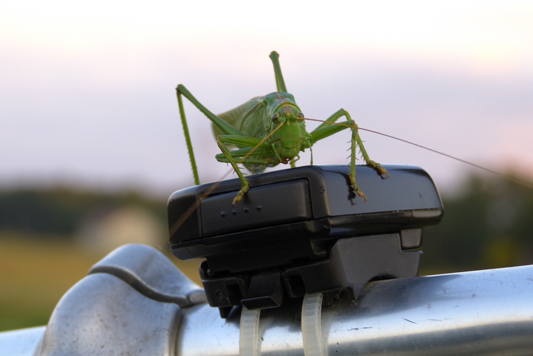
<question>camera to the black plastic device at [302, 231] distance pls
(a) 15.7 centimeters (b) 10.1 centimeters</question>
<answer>a</answer>
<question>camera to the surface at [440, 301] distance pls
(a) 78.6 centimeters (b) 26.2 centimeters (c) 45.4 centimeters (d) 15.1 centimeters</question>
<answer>d</answer>
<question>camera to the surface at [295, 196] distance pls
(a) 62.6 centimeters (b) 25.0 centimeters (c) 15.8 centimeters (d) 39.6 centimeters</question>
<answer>c</answer>
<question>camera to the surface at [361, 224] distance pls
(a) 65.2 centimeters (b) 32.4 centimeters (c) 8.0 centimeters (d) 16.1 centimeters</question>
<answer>d</answer>
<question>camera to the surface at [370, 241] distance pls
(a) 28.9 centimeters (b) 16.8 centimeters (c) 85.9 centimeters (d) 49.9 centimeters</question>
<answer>b</answer>
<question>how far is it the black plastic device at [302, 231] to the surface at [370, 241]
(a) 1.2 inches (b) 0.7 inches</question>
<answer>b</answer>
